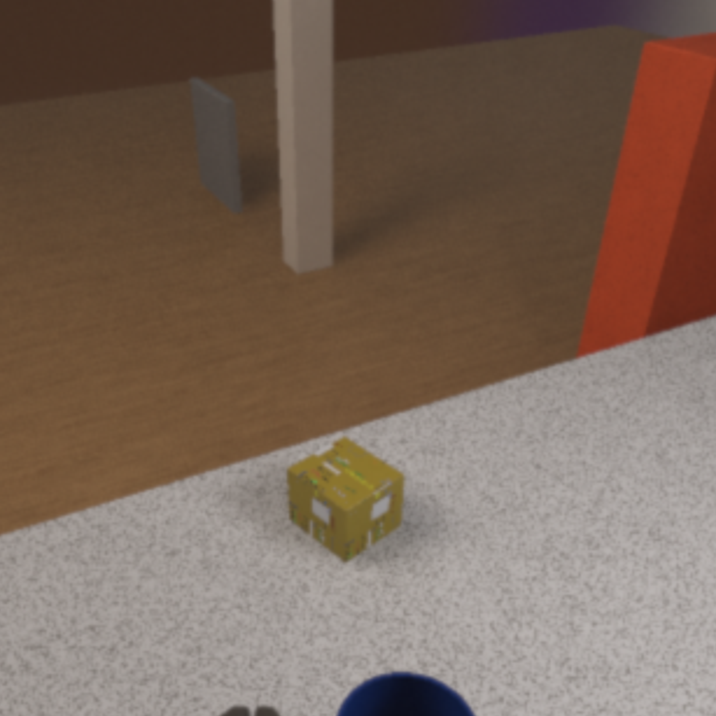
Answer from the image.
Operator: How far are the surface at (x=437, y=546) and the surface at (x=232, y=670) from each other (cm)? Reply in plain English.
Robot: Estimated: 21.2cm.
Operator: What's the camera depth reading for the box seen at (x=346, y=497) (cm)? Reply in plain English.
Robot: Approximately 65.1cm.
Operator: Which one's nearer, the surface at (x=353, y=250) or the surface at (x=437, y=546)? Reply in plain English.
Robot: Looks like the surface at (x=437, y=546).
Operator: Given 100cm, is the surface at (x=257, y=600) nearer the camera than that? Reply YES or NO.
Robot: YES
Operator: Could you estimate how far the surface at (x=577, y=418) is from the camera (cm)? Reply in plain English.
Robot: 85.8cm or so.
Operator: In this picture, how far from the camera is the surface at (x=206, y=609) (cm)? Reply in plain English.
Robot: Its depth is about 62.1cm.
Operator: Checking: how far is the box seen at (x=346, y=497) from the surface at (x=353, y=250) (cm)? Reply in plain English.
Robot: Estimated: 212.8cm.
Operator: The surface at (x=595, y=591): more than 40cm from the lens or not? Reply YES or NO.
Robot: YES
